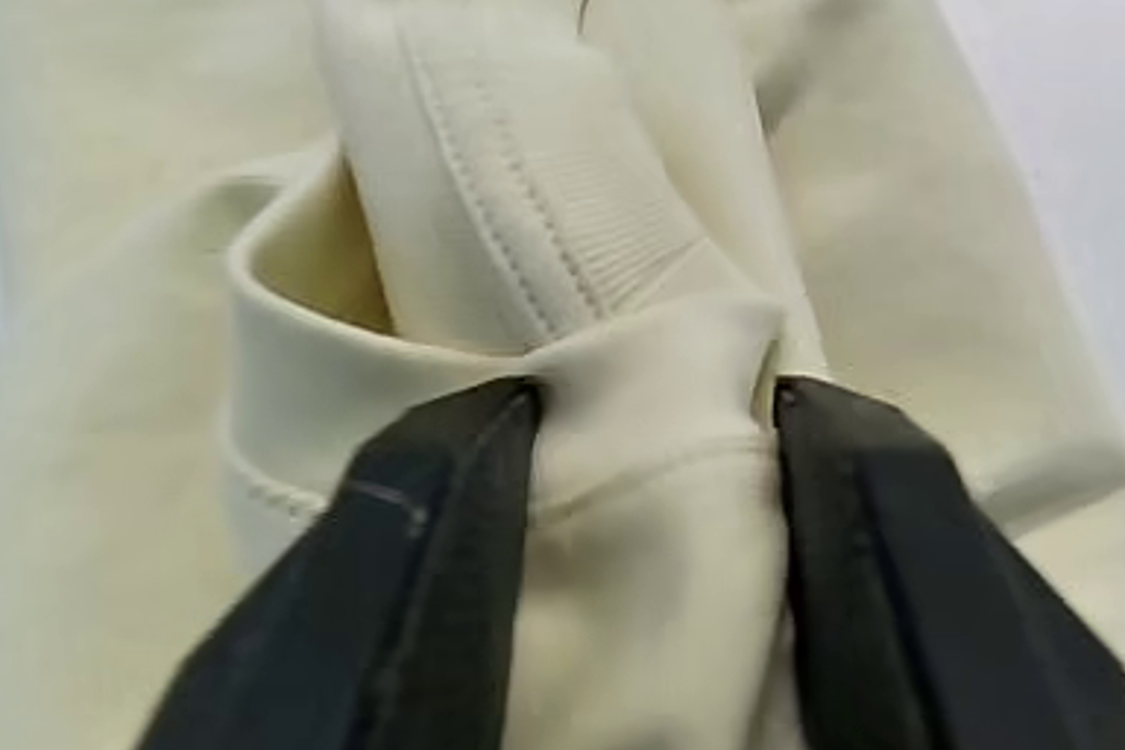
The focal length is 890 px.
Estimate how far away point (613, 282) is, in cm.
10.0
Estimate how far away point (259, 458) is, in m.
0.104
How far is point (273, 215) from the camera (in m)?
0.112
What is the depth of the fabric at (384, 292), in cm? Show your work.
Physical size ≈ 14.3 cm
Endpoints: (23, 296), (1054, 285)
Apparent size = √((1054 − 23)² + (296 − 285)²) = 1031 px
Distance = focal length × physical size ÷ apparent size = 890 × 14.3 ÷ 1031 = 12.3 cm
